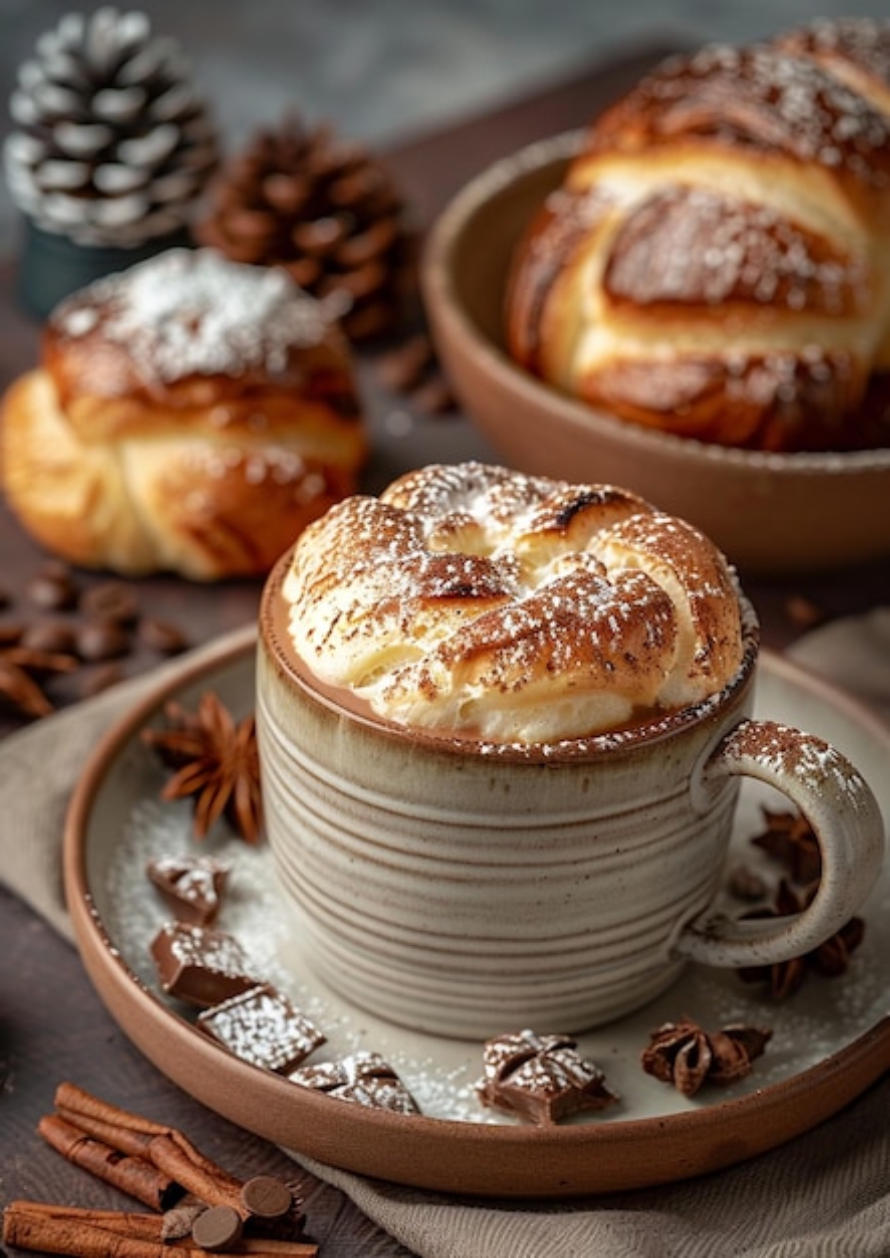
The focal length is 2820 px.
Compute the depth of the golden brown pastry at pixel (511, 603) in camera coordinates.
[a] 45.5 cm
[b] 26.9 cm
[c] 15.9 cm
[a]
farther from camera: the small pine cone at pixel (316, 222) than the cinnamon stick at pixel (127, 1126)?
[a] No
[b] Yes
[b]
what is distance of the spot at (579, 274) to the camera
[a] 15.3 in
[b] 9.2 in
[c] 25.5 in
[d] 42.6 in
[c]
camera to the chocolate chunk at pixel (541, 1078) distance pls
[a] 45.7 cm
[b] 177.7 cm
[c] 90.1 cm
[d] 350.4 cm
[a]
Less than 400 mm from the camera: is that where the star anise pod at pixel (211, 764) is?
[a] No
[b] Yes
[a]
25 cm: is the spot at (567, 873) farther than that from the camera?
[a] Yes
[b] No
[a]
